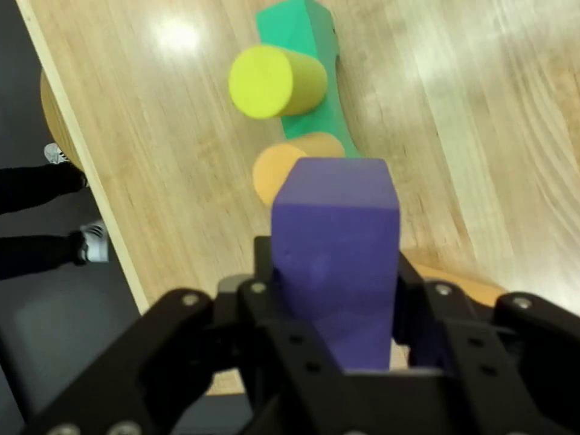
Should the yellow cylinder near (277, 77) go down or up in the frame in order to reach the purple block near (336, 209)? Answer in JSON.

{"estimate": "down"}

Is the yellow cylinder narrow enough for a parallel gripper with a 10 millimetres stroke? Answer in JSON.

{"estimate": false}

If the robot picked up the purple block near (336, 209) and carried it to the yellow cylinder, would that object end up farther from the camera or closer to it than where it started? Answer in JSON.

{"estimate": "farther"}

